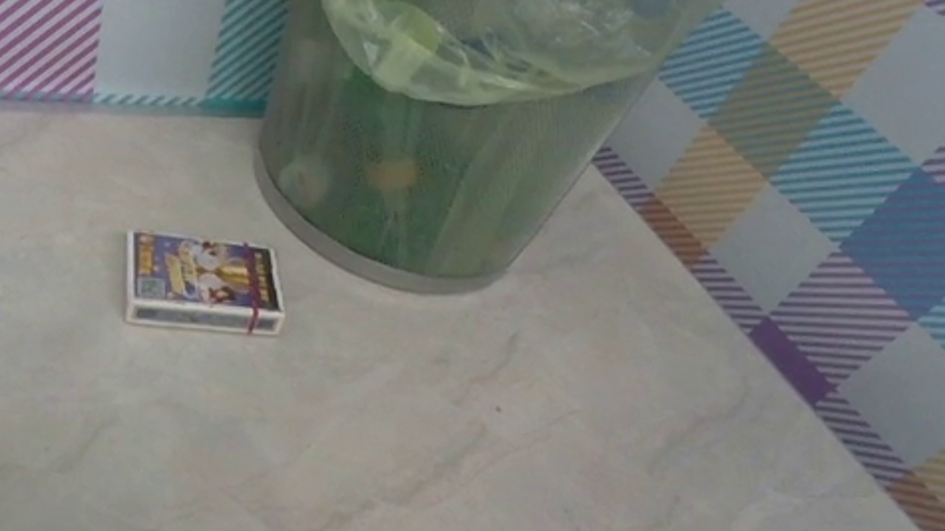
Query: Actual length of the small printed box at pixel (203,283), please.
A) 34 centimeters
B) 4 centimeters
C) 17 centimeters
D) 9 centimeters
Result: D) 9 centimeters
Query: Depth estimate for the liner at pixel (456,42), please.
A) 39 centimeters
B) 57 centimeters
Result: A) 39 centimeters
Query: If you measured straight from the small printed box at pixel (203,283) to the liner at pixel (456,42) with a ruler, what would you get?
A) 9 centimeters
B) 4 centimeters
C) 39 centimeters
D) 19 centimeters
Result: D) 19 centimeters
